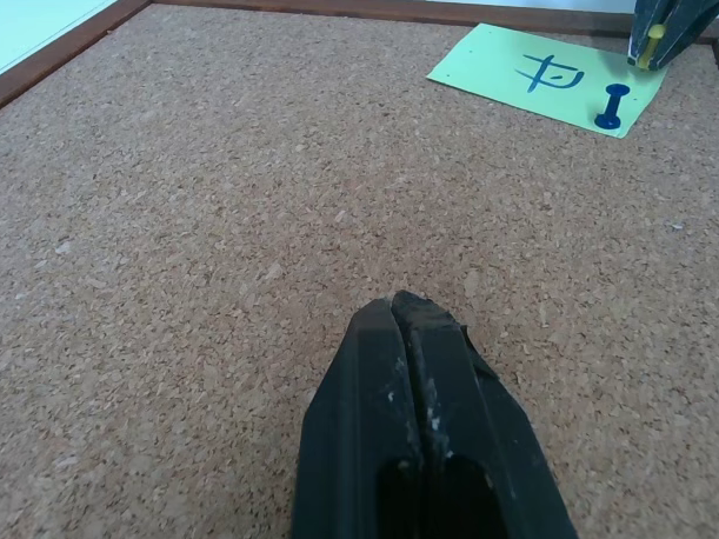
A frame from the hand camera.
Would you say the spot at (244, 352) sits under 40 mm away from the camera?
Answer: no
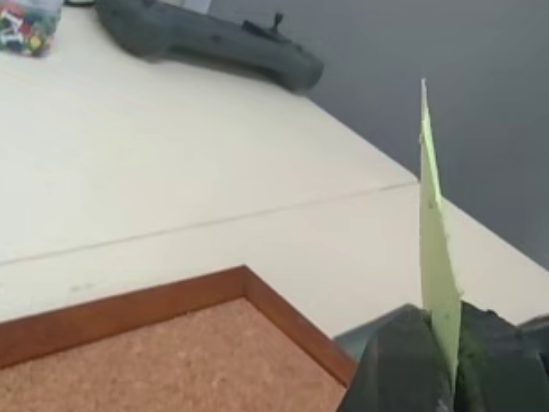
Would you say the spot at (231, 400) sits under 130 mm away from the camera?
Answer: no
